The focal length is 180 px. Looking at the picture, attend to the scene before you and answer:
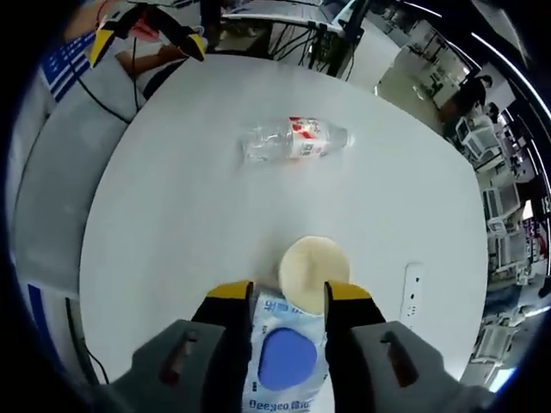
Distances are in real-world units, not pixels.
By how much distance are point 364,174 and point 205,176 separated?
260 millimetres

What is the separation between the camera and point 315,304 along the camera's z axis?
0.138m

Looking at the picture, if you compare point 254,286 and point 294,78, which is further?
point 294,78

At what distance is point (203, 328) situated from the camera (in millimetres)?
53

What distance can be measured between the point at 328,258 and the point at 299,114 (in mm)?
265

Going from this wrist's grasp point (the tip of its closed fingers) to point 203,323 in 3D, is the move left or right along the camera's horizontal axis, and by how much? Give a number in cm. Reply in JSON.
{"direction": "left", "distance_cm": 4.7}

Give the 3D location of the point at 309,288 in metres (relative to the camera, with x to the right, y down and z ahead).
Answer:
(0.021, 0.076, 0.143)

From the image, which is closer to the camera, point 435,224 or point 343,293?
point 343,293

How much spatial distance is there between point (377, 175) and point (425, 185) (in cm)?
16.4

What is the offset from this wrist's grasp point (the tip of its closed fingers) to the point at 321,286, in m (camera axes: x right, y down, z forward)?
(0.021, 0.020, 0.017)

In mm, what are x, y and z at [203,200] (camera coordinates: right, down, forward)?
(-110, 0, 227)

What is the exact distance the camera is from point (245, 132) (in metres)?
0.276

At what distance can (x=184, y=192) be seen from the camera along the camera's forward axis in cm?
22.5

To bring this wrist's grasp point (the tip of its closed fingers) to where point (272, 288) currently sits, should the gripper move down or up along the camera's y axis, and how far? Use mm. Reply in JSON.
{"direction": "down", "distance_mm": 55}

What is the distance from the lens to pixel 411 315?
22.4 cm

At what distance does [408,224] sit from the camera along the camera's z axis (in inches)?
11.17

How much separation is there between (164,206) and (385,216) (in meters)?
0.346

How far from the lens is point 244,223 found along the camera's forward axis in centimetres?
22.9

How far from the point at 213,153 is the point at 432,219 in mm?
453

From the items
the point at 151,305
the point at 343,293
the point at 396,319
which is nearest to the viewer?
the point at 343,293

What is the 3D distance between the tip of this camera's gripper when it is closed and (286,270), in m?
0.021

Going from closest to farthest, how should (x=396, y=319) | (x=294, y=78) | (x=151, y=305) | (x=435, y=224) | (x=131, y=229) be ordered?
(x=151, y=305) < (x=131, y=229) < (x=396, y=319) < (x=435, y=224) < (x=294, y=78)

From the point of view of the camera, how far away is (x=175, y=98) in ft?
0.909

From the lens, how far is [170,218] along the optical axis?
20.9 centimetres

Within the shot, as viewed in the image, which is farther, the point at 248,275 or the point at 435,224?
the point at 435,224

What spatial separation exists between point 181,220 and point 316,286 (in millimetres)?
184

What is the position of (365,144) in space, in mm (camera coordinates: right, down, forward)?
(159, -112, 325)
